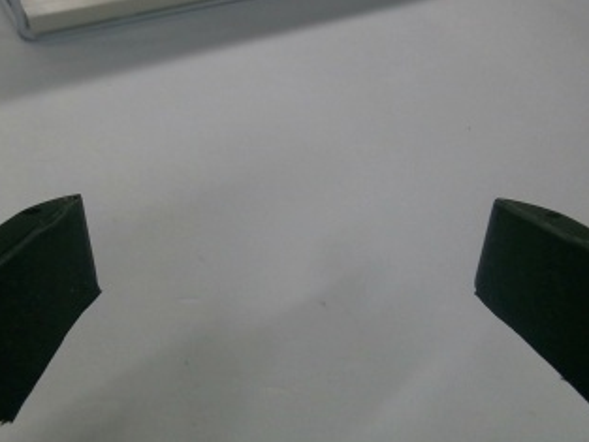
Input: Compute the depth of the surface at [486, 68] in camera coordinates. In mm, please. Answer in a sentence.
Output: From the lens, the surface at [486, 68] is about 279 millimetres away.
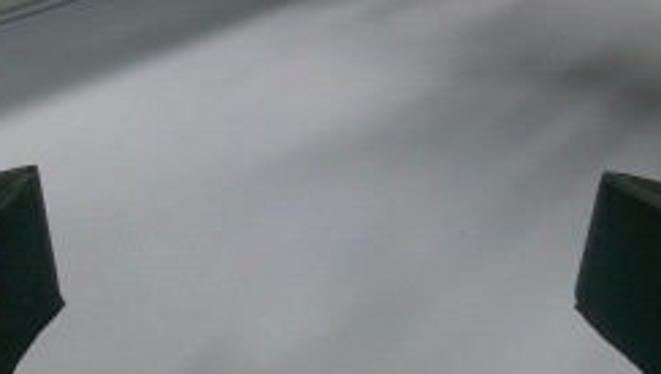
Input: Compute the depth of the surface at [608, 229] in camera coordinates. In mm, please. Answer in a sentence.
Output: From the lens, the surface at [608, 229] is about 95 millimetres away.
